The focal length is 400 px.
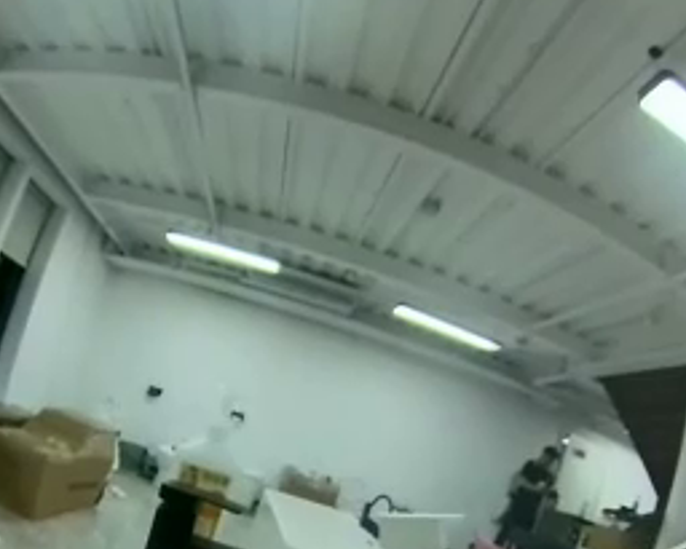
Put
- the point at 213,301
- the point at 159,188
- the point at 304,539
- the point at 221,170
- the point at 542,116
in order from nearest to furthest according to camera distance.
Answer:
the point at 304,539 < the point at 542,116 < the point at 221,170 < the point at 159,188 < the point at 213,301

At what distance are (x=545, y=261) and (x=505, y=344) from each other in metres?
1.491

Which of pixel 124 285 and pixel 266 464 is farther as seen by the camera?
pixel 124 285

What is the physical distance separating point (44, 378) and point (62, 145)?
243.1 cm

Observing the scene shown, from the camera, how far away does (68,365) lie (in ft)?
13.130

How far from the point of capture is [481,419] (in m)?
4.976

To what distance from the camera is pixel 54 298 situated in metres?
3.671

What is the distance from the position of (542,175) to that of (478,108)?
1.849ft

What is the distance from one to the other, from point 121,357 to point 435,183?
3809 millimetres

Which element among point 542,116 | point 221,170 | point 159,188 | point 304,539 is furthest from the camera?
point 159,188

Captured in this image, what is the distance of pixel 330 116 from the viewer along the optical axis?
7.861 ft

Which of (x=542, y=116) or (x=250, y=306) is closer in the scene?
(x=542, y=116)

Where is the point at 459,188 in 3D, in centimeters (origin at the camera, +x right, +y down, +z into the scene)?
(80.2, -60.6, 303.7)

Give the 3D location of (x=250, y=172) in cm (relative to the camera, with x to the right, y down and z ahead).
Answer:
(-71.2, -84.6, 340.6)

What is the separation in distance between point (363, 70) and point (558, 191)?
4.221 feet

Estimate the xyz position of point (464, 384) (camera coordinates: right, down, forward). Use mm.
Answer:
(1563, 1290, 5103)

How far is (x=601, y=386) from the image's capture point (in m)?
4.596

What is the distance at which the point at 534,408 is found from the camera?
17.064 ft

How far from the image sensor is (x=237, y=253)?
419.9 centimetres

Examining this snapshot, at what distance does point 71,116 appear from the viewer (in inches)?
115.08

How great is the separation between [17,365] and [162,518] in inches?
157.85

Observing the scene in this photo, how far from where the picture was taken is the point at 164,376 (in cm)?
435.2

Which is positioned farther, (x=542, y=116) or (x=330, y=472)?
(x=330, y=472)
